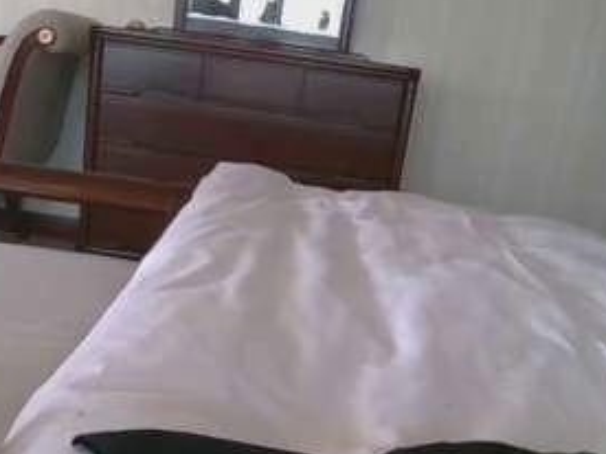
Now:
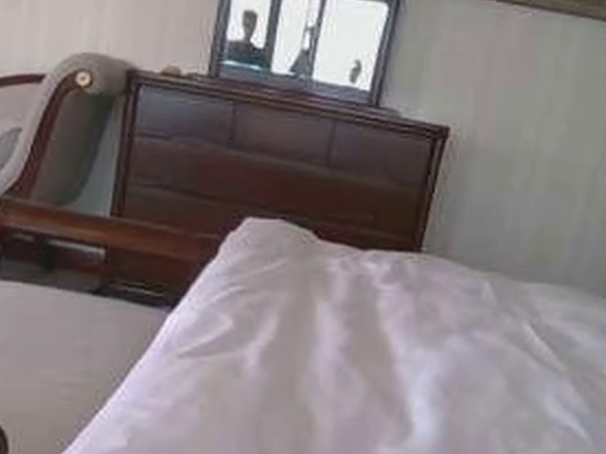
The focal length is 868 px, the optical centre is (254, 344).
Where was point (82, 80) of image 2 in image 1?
[44, 37]
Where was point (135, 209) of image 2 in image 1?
[106, 167]
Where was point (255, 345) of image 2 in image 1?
[233, 278]
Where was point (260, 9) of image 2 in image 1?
out of view
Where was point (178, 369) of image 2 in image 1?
[156, 302]
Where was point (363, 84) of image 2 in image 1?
[331, 31]
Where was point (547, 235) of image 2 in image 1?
[524, 175]
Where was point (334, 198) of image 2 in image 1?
[308, 147]
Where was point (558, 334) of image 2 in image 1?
[539, 260]
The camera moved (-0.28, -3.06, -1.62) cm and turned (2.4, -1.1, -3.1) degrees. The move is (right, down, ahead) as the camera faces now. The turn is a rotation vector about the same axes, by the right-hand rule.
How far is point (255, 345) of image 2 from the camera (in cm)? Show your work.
Match in image 1: (233, 278)
Lens distortion: small
Corrected for the turn = (233, 278) rotated by (-2.4, 1.1, 3.1) degrees = (252, 314)
Shift in y = 314 − 345 = -31 px
Pixels from centre = 314 − 344 = -30 px
Depth = (focal length × move down − pixels from centre × move ahead) ÷ shift = (868 × (-3.06) − (-30) × (-1.62)) ÷ (-31) = (-2656.08 − 48.6) ÷ (-31) = -2704.68 ÷ (-31) = 87.2 cm
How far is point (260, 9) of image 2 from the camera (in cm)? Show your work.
Match in image 1: out of view, so can't triangulate
Depth by eye ≈ 334.9 cm
